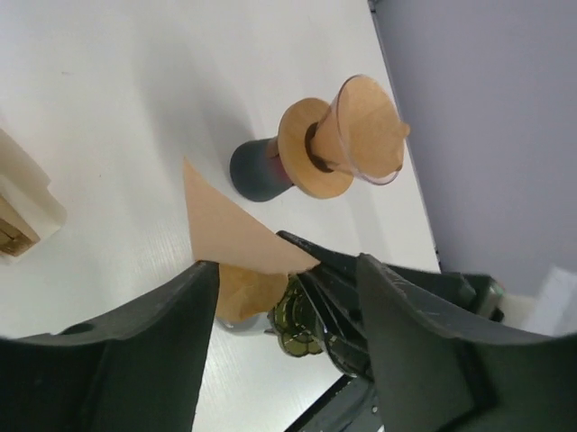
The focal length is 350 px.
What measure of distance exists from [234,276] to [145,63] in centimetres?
36.3

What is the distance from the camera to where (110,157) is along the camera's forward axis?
0.394 metres

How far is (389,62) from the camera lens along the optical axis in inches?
34.04

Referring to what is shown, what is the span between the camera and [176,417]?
0.095 metres

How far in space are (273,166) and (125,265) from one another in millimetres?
205

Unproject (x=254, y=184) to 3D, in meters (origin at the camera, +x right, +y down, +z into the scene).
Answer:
(-0.050, -0.047, 0.480)

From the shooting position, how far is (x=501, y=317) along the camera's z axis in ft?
0.550

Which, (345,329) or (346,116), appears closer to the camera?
(345,329)

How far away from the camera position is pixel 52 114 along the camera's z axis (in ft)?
1.188

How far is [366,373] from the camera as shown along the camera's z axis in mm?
215

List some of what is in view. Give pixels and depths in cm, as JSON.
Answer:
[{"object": "filter", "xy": [236, 236], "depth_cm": 17.8}, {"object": "amber dripper", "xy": [365, 135], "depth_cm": 40.5}]

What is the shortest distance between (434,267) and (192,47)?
689mm

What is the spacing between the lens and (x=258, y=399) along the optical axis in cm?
48.5

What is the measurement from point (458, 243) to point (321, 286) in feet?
2.575

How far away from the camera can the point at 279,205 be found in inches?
21.47

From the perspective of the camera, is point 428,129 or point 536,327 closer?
point 536,327

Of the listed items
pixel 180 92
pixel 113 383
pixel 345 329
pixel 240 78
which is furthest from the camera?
pixel 240 78

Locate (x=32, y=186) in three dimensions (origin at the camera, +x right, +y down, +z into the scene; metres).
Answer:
(-0.256, -0.032, 0.343)
